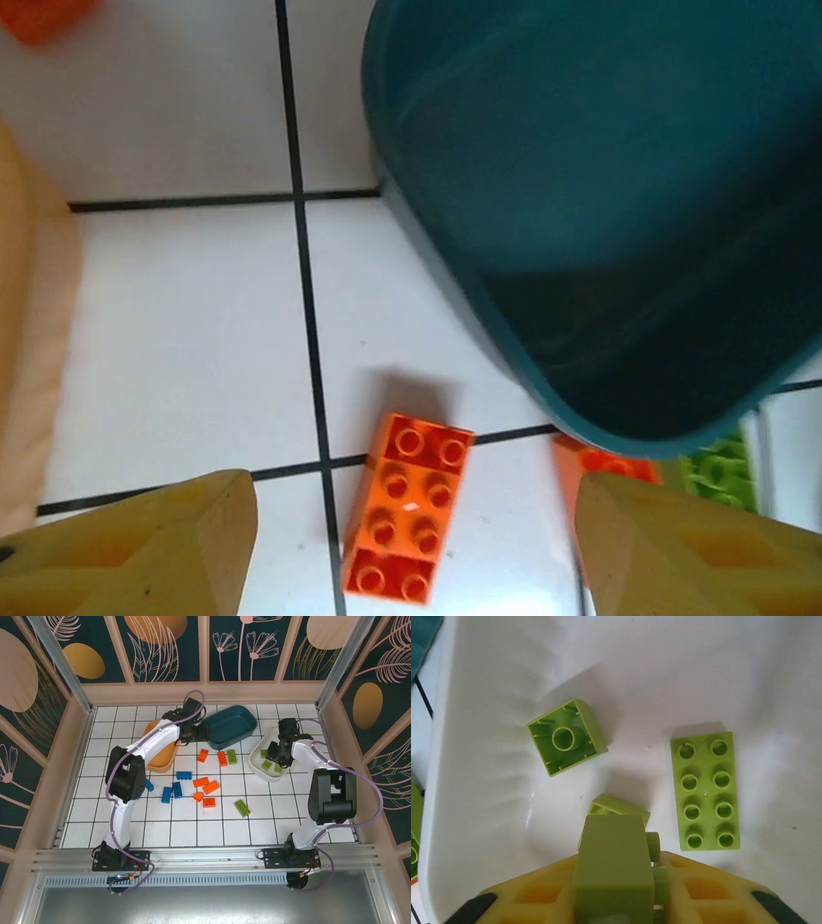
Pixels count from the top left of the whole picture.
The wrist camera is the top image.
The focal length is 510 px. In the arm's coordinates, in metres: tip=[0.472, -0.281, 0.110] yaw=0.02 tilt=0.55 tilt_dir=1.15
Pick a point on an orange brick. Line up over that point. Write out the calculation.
Orange brick: pixel (405, 526)
Going straight down, the gripper lands at: (345, 410)
Error right in the picture ≈ 0.018 m
Error up in the picture ≈ -0.037 m
Picture right, in the arm's axes = (cos(yaw), sin(yaw)) = (cos(0.02), sin(0.02)) = (1.000, 0.020)
Picture up, in the arm's axes = (-sin(yaw), cos(yaw)) = (-0.020, 1.000)
Move = error right × picture right + error up × picture up = 0.018 × (1.000, 0.020) + (-0.037) × (-0.020, 1.000) = (0.019, -0.037) m
Target = tip + move = (0.472, -0.281) + (0.019, -0.037) = (0.491, -0.318) m
Length of the move = √(0.019² + (-0.037)²) = 0.042 m
Lined up to begin with (within 0.02 m)? 0.042 ≥ 0.02, so no
